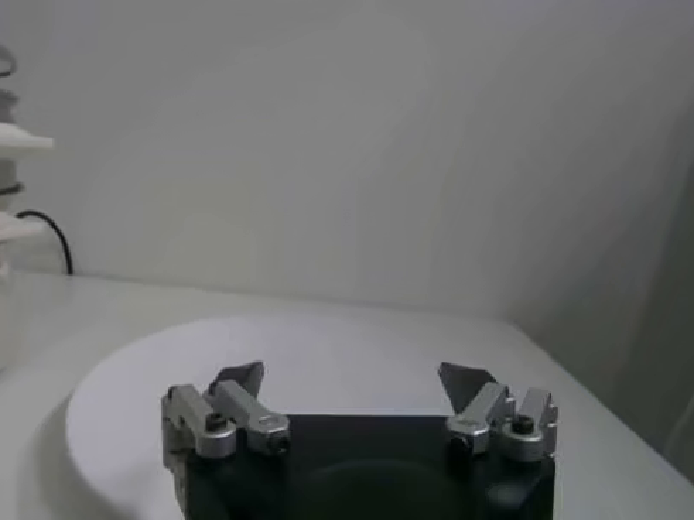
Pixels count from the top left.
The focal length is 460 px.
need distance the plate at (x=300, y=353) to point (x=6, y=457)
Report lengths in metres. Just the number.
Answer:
0.242
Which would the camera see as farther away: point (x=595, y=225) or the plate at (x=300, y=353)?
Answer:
point (x=595, y=225)
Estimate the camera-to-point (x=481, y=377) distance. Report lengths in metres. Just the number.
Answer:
0.198
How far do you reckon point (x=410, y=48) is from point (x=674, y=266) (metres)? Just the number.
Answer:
0.480
